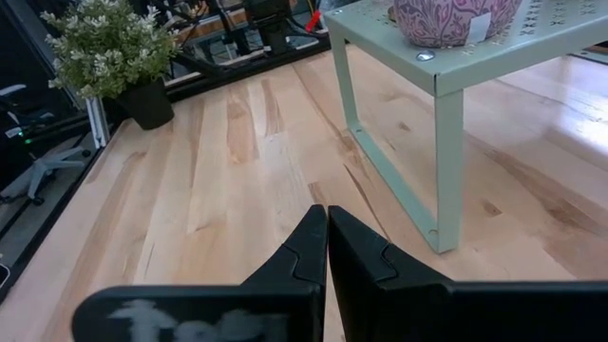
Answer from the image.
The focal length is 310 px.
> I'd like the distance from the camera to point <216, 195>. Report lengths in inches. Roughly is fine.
approximately 14 inches
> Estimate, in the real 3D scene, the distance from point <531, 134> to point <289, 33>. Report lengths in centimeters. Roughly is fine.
approximately 50 centimeters
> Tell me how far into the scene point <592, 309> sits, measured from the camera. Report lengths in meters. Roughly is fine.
approximately 0.04 meters
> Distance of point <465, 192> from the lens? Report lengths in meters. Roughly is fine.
approximately 0.26 meters
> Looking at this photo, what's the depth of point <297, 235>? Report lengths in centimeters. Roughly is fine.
approximately 8 centimeters
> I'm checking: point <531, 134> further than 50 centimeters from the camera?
no
